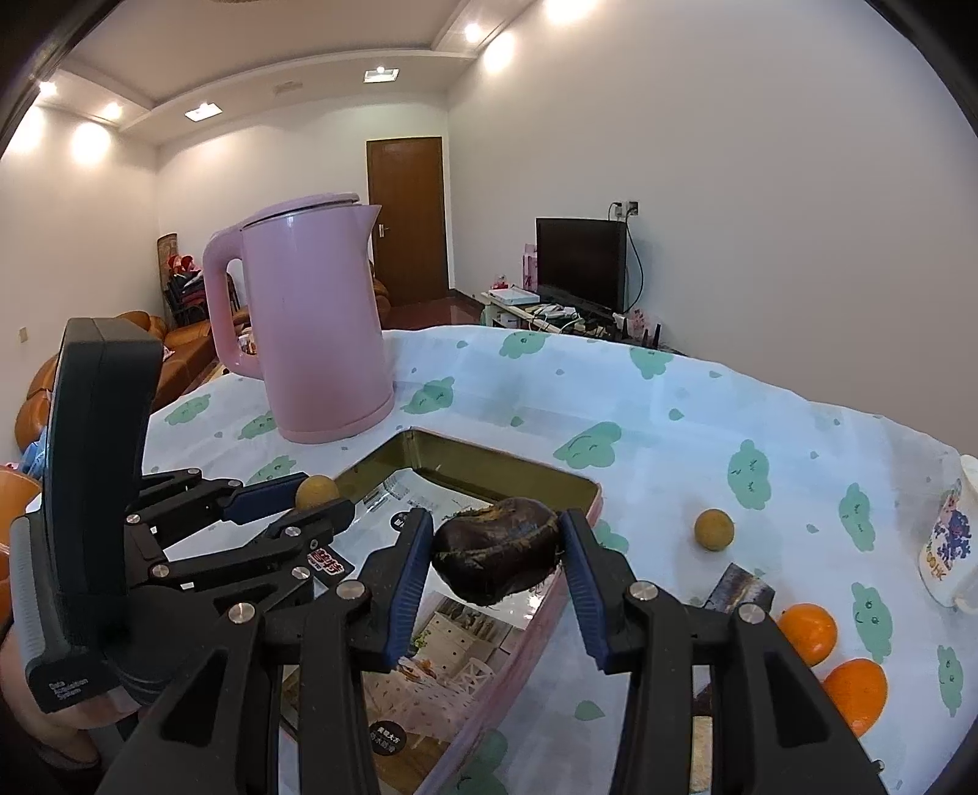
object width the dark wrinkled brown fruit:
3.9 cm.
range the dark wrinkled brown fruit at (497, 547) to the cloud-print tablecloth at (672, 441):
25.4 cm.
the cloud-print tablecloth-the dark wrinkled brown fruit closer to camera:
The dark wrinkled brown fruit.
